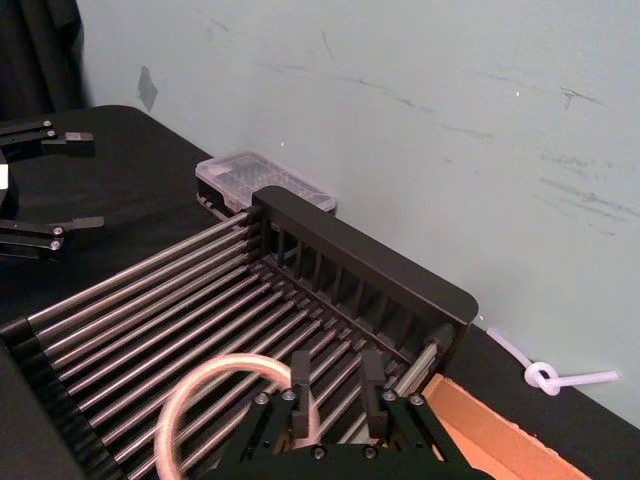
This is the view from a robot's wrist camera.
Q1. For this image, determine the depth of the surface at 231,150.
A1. 56.0 centimeters

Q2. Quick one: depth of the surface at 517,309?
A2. 34.2 centimeters

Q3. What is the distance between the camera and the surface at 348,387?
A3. 30.8 centimeters

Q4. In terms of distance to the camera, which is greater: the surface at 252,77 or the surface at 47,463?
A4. the surface at 252,77

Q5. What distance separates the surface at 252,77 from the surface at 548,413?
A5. 45.6 centimeters

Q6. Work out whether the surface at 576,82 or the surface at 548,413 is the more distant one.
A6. the surface at 548,413

